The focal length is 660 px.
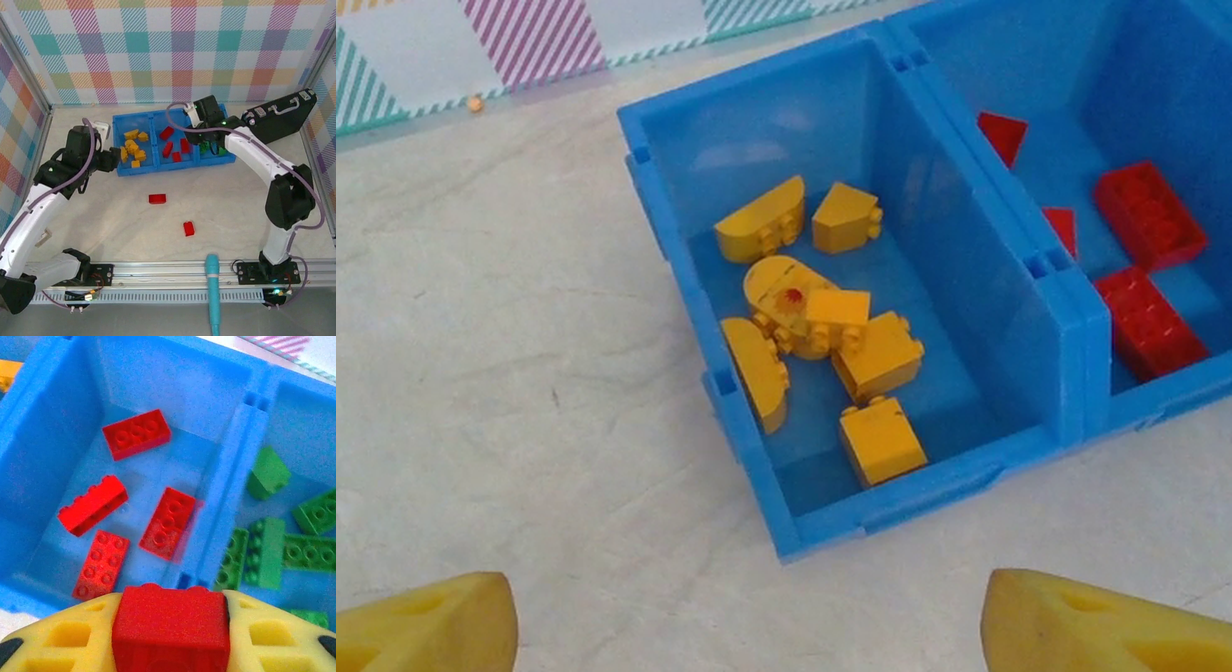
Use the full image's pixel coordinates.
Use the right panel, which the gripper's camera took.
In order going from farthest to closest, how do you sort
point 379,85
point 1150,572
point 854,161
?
point 379,85 > point 854,161 > point 1150,572

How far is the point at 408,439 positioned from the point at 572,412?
10.5 centimetres

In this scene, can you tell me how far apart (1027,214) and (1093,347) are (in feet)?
0.215

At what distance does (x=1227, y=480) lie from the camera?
1.157ft

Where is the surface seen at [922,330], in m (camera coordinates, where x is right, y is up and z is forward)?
(0.082, 0.003, 0.398)

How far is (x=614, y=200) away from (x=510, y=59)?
17.0 cm

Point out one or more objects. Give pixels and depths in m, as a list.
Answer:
- yellow-orange bricks (827,334): 0.339 m

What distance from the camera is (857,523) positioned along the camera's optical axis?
29.9 centimetres

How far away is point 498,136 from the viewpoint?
1.635 feet

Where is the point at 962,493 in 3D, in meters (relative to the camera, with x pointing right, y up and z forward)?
(0.089, -0.079, 0.330)

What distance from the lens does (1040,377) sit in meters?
0.304

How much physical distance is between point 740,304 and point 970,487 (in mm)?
177

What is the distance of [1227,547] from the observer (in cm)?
33.8

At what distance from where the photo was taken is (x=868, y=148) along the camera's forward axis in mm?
412

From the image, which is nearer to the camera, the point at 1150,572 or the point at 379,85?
the point at 1150,572

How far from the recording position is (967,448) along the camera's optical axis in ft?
1.194

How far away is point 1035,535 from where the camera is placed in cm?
34.5

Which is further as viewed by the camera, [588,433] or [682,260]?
[588,433]
